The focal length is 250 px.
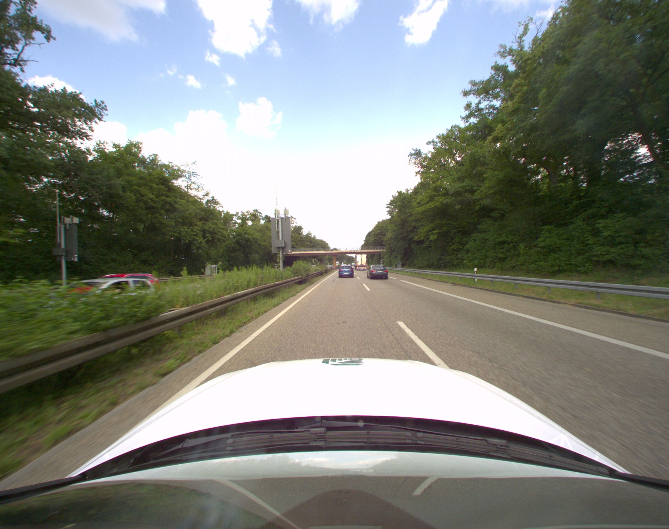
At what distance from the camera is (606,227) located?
11.6 metres

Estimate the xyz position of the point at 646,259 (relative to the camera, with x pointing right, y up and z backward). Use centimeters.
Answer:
(1255, 13, -1021)

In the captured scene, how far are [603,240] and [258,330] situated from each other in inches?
614

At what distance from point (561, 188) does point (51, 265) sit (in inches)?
1339

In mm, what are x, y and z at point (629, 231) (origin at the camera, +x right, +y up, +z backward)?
(12537, 1351, -10810)

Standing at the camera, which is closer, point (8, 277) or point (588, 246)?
point (588, 246)

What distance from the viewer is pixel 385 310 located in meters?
8.14

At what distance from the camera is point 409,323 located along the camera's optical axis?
640 cm

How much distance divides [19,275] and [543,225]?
3516 cm

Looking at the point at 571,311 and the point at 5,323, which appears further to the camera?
the point at 571,311

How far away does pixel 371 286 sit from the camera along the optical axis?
1677 centimetres

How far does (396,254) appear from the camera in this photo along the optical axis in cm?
5643

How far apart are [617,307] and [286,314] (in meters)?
10.1

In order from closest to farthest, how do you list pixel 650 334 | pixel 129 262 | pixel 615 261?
pixel 650 334
pixel 615 261
pixel 129 262

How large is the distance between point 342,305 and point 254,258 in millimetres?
49026

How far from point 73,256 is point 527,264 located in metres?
30.5

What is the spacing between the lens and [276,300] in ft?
33.0

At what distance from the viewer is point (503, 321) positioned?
6.51m

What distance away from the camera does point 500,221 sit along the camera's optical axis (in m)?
23.8

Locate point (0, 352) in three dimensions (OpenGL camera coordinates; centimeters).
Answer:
(-299, -78, -221)

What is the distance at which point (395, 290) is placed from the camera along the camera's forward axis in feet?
47.0

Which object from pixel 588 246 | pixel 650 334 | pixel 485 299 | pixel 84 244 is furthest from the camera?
pixel 84 244

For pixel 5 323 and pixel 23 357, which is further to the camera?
pixel 5 323
